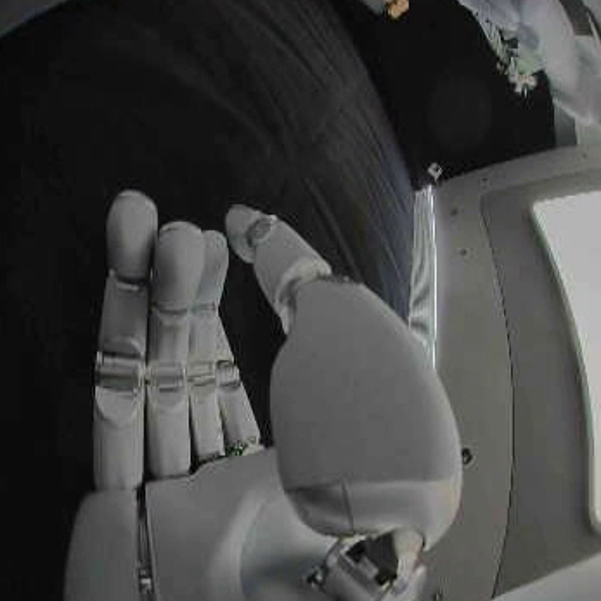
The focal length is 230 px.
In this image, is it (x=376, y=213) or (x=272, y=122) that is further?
(x=376, y=213)

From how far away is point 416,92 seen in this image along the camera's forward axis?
206.5cm

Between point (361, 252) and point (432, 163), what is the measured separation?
1984mm

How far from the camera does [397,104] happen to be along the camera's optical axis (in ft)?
7.382

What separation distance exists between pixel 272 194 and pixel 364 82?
1.836 metres

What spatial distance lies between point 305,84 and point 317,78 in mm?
183

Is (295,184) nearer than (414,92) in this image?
Yes

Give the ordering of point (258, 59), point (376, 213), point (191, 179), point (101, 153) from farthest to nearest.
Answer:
point (376, 213) > point (258, 59) > point (191, 179) > point (101, 153)

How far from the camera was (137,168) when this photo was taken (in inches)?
19.34

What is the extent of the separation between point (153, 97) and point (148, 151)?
0.157 m

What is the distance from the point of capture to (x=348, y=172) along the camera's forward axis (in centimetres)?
143.6

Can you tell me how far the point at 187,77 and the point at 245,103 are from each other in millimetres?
251

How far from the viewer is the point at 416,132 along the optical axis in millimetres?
2386

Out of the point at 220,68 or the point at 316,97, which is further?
the point at 316,97

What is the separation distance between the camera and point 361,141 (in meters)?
1.647

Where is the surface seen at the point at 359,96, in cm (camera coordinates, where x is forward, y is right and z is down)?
(174.2, 55.1, -140.4)

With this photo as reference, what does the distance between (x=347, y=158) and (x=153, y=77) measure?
1.205 metres

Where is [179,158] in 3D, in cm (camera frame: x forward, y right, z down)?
(59.4, -35.0, -34.9)

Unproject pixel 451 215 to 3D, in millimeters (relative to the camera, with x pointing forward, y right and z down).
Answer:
(2364, 1733, -776)

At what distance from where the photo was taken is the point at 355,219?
4.806 feet

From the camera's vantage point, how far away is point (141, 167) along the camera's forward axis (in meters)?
0.500

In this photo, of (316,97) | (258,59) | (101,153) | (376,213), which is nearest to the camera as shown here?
(101,153)

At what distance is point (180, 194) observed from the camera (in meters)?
0.600
